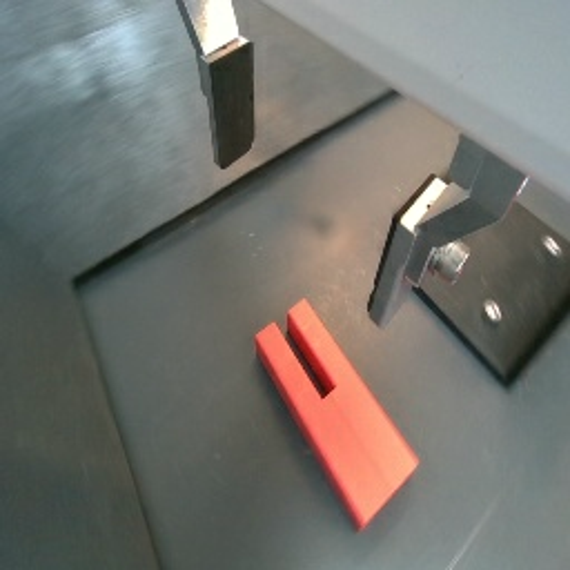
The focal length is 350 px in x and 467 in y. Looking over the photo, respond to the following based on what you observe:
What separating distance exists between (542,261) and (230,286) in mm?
232

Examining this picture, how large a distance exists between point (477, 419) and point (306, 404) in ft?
0.345

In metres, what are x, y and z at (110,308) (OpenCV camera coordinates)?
(-0.122, 0.011, 0.252)

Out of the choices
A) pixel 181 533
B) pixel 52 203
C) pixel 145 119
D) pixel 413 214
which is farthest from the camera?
pixel 145 119

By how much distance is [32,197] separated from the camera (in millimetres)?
243

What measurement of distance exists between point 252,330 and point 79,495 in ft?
0.398

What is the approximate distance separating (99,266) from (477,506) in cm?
27.6

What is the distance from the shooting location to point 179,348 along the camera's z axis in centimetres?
23.6

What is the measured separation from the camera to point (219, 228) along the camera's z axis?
11.41 inches

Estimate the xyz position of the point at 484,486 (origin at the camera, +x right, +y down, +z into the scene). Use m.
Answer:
(0.113, 0.082, 0.190)

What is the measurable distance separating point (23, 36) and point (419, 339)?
0.315 meters

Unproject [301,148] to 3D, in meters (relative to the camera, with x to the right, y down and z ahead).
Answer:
(0.023, -0.101, 0.338)

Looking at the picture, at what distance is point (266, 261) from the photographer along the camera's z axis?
271mm

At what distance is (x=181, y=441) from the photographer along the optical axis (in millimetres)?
205

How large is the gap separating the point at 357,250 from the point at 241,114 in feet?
0.490

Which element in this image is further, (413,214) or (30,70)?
(30,70)

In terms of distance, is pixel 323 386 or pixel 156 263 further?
pixel 156 263

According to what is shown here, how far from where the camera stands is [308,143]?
13.41 inches

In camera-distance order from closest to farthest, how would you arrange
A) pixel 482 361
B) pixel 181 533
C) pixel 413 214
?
pixel 413 214 → pixel 181 533 → pixel 482 361

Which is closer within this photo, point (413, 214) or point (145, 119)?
point (413, 214)

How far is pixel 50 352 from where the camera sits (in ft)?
0.660

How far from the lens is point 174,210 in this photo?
282 millimetres

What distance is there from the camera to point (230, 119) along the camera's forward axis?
5.94 inches
